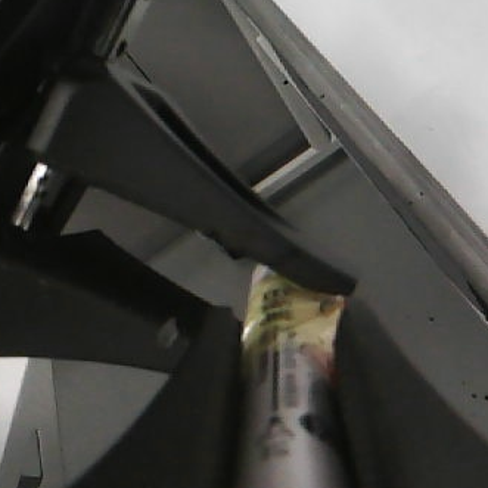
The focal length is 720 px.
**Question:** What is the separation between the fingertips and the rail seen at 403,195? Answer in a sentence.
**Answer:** The straight-line distance between the gripper tips and the rail seen at 403,195 is 213 millimetres.

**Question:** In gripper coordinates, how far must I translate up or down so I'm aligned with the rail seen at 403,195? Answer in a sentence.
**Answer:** The up/down move of the end effector in its own frame that lines it up with the rail seen at 403,195 is 56 millimetres down.

